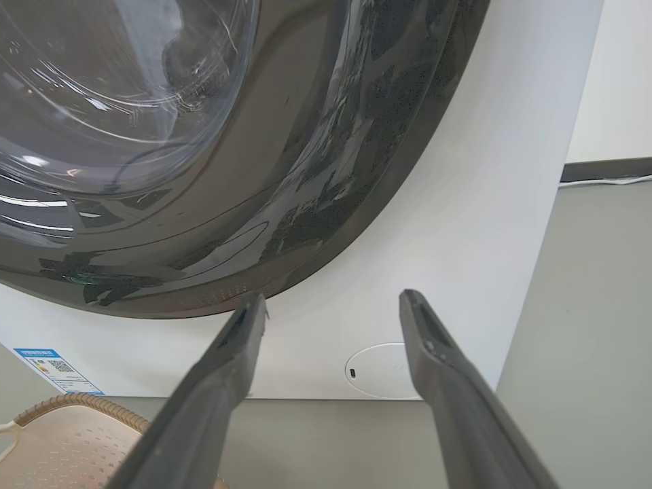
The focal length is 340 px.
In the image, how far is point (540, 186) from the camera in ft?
0.617

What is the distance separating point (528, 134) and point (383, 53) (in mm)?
91

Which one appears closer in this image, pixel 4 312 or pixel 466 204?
pixel 466 204

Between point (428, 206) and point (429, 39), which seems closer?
point (429, 39)

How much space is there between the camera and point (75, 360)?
40.9 cm

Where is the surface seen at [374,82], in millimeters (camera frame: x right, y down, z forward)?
(21, -70, 145)

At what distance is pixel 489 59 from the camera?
153mm

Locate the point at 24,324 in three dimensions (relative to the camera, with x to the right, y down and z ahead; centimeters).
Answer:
(-34.1, 9.1, 37.1)

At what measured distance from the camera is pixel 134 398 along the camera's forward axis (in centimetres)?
45.9

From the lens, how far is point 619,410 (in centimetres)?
36.8

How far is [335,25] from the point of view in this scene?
13.3 cm

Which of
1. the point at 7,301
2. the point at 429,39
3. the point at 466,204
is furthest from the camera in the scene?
the point at 7,301

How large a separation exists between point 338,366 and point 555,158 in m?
0.266

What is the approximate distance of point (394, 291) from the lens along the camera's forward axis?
10.31 inches

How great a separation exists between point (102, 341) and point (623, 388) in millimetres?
604

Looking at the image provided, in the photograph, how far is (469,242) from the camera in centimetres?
22.2

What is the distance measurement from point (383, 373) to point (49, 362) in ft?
1.392

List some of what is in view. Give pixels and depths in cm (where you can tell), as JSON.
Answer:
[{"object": "basket", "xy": [68, 441]}, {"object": "white washing machine", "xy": [469, 203], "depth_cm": 20.3}, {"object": "dark round glass door", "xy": [96, 136]}]
